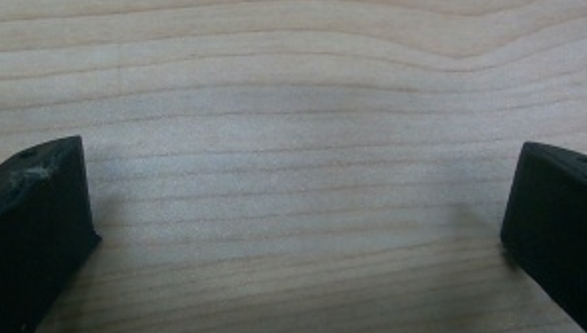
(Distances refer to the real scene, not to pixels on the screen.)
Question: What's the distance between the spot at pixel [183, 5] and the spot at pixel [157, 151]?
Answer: About 4.6 centimeters apart.

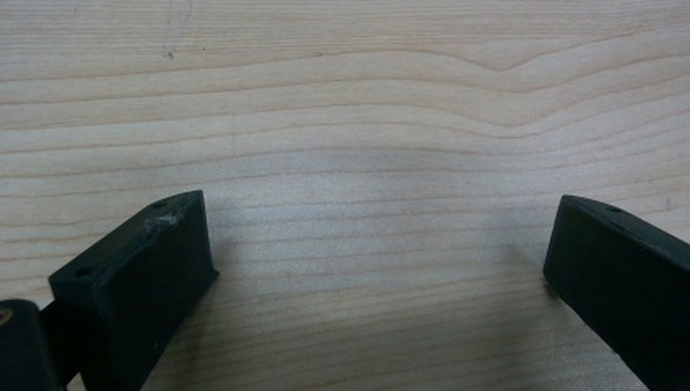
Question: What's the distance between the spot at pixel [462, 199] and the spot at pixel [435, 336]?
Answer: About 4.1 centimeters apart.

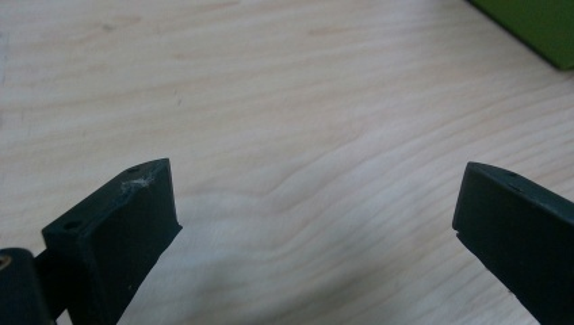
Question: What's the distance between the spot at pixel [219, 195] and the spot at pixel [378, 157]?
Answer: About 8.1 centimeters apart.

